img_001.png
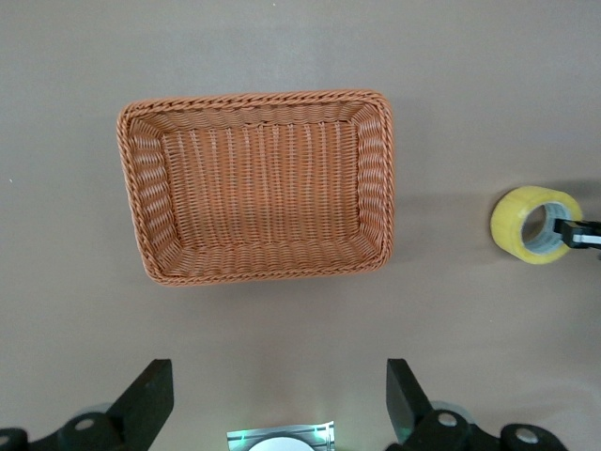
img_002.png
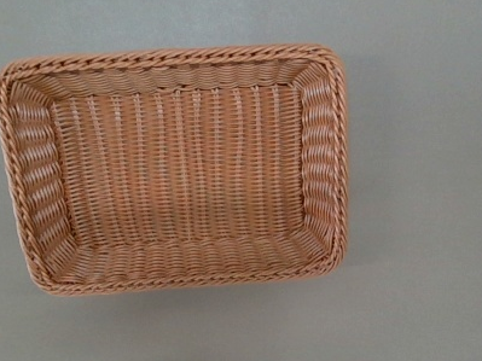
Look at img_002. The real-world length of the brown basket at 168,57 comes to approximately 13.3in.
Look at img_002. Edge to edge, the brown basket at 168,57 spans 9.5in.
